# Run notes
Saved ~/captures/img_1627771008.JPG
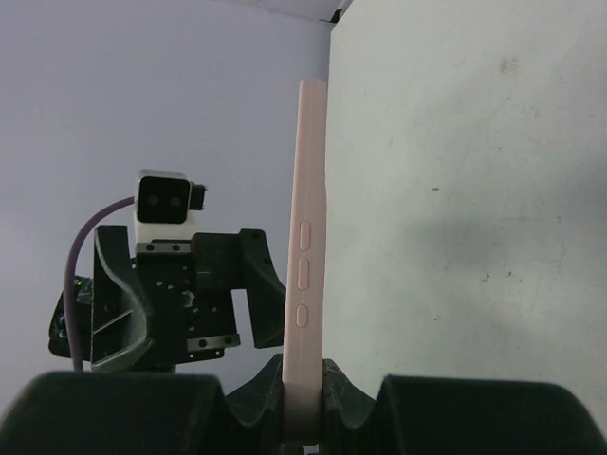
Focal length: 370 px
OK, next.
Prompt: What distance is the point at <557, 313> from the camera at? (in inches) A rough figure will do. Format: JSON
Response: {"estimate_in": 9}

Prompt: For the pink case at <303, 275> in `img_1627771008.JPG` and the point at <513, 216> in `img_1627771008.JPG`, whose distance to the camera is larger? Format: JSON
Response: {"estimate": "point at <513, 216> in `img_1627771008.JPG`"}

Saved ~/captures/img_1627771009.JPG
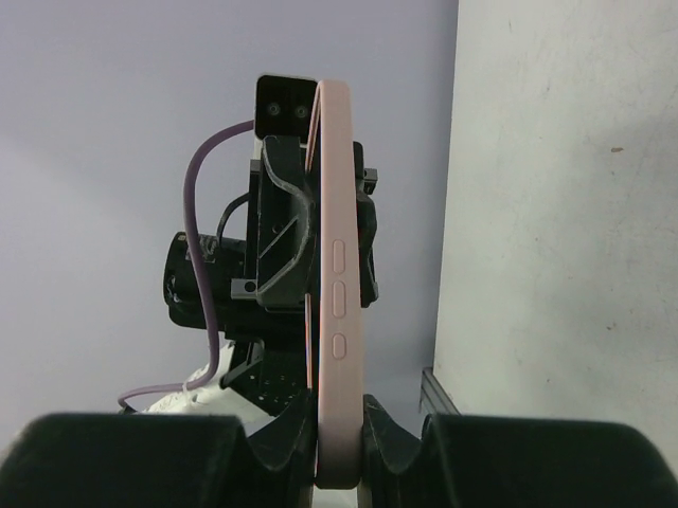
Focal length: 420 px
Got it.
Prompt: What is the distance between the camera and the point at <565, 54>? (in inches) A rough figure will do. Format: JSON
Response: {"estimate_in": 14}

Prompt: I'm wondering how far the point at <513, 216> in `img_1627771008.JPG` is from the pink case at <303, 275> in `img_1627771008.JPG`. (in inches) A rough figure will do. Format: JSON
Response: {"estimate_in": 8}

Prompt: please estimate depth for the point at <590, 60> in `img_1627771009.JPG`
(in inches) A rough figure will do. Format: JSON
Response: {"estimate_in": 12}

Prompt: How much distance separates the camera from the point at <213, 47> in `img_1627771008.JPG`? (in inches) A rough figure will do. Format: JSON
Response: {"estimate_in": 28}

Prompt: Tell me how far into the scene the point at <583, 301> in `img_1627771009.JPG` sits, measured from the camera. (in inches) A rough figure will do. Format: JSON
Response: {"estimate_in": 13}

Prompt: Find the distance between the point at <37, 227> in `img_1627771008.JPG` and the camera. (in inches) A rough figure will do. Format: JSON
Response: {"estimate_in": 26}

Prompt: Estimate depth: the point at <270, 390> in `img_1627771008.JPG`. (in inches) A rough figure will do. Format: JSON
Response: {"estimate_in": 4}

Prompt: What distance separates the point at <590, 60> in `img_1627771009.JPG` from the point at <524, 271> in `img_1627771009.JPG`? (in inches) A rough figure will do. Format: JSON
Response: {"estimate_in": 7}

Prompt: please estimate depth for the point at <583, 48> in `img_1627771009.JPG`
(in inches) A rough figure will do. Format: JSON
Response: {"estimate_in": 13}

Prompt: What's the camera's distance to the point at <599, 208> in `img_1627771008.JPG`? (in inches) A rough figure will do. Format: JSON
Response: {"estimate_in": 8}

